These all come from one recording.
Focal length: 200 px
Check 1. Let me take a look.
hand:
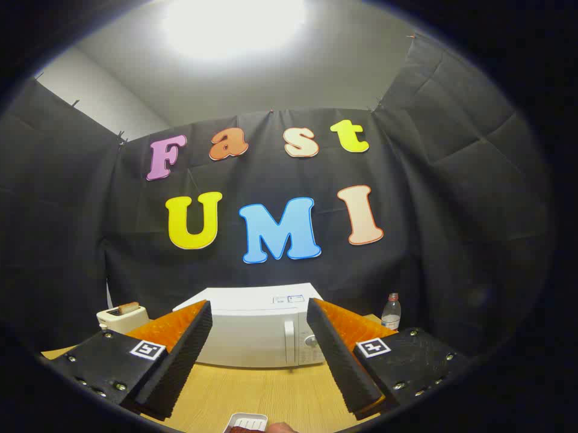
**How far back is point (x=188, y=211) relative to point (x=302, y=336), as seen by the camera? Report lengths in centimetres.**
48.8

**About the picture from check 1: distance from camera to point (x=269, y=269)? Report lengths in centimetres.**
80.4

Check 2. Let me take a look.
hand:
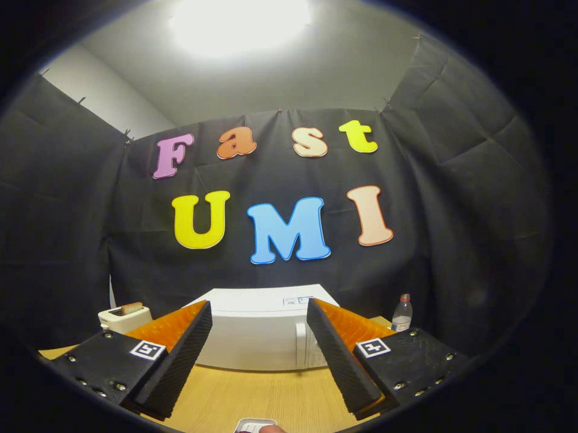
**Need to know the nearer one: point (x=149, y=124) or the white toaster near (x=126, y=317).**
white toaster near (x=126, y=317)

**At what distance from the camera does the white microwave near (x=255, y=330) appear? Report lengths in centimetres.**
36.1

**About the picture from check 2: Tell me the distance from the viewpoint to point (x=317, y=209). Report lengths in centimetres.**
83.8

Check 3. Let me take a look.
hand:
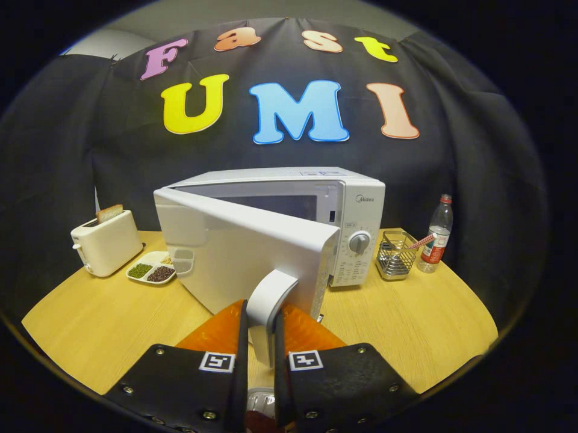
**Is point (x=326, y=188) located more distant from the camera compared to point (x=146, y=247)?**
nope

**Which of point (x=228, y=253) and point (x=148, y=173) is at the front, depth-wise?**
point (x=228, y=253)

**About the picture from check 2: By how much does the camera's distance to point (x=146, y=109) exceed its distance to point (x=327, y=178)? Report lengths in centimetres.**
75.7

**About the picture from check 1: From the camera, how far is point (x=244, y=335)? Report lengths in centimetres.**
37.4

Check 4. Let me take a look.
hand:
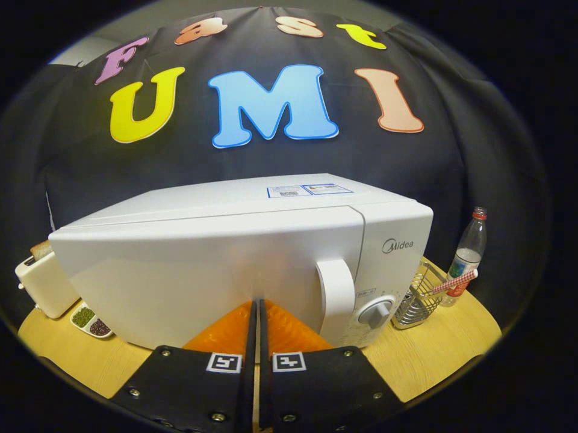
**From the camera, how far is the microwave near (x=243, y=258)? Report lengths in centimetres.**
11.8

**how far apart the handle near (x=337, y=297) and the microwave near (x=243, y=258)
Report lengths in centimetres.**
6.5

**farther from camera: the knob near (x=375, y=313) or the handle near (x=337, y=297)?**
knob

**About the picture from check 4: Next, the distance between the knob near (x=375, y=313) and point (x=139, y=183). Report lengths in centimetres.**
65.7

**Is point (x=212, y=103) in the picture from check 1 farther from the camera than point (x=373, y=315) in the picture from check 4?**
yep

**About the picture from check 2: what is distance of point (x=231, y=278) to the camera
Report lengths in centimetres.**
78.0

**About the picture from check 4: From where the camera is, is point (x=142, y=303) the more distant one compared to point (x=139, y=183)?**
nope

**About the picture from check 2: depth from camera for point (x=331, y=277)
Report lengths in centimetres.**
75.5

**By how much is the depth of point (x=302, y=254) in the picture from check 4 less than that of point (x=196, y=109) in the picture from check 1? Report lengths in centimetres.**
197.6

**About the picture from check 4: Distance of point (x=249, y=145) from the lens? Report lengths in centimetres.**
47.6

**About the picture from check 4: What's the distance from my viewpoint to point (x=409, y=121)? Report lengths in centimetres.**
43.5

